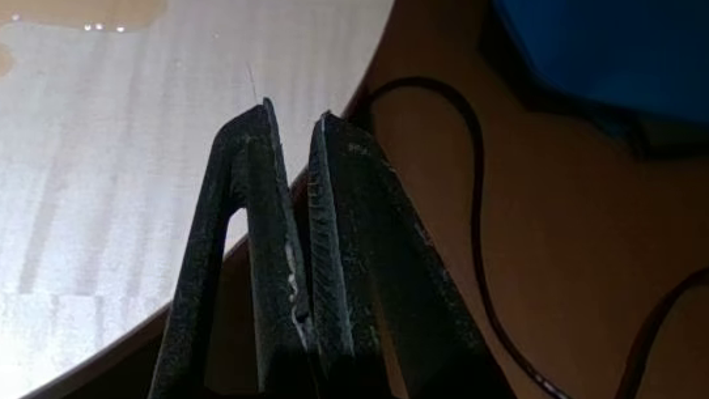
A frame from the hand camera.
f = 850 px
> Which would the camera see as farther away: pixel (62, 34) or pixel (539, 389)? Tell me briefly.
Given pixel (62, 34) and pixel (539, 389), the farther one from the lens is pixel (539, 389).
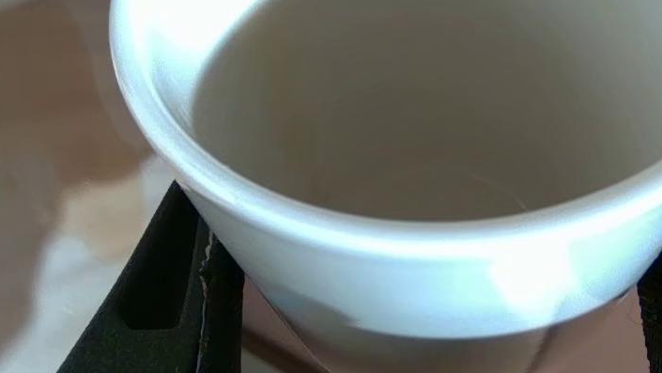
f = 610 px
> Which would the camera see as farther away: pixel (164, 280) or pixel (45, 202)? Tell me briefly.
Given pixel (164, 280) and pixel (45, 202), the farther one from the lens is pixel (45, 202).
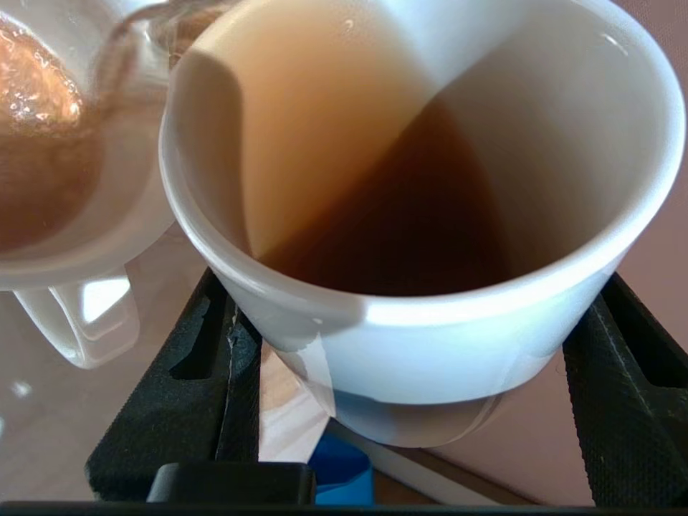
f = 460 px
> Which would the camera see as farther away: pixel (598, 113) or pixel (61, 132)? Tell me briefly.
Given pixel (598, 113) and pixel (61, 132), the farther one from the lens is pixel (61, 132).
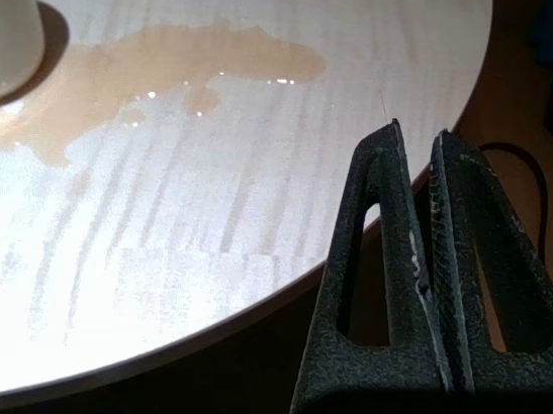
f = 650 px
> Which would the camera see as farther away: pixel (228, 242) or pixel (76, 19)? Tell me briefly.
Given pixel (228, 242) and pixel (76, 19), the farther one from the lens is pixel (76, 19).
